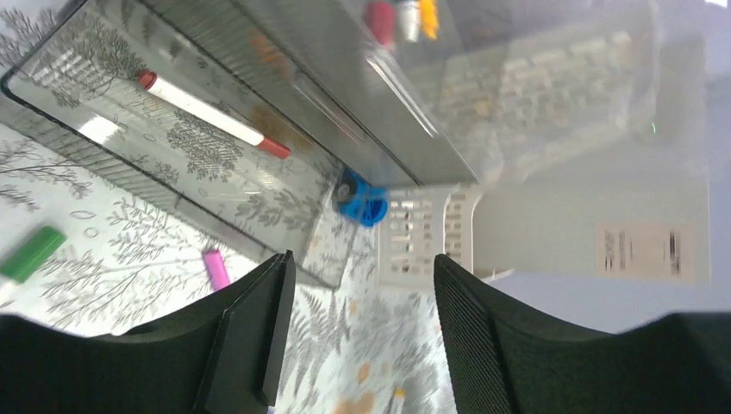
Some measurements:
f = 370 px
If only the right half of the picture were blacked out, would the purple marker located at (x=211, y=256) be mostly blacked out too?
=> No.
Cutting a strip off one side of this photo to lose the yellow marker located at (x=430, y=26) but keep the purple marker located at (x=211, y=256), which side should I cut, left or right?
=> Right.
